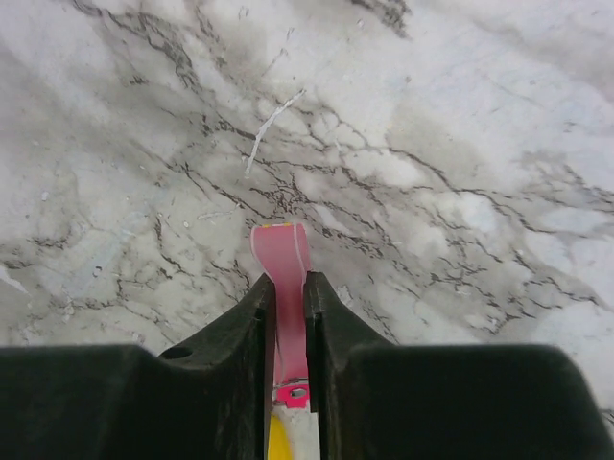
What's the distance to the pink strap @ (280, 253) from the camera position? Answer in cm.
12.3 cm.

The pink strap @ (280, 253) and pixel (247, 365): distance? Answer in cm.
5.5 cm.

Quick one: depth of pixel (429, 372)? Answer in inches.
1.3 in.

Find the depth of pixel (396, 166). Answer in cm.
16.5 cm.

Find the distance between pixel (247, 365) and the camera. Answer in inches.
2.8 in.

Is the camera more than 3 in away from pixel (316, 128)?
Yes.

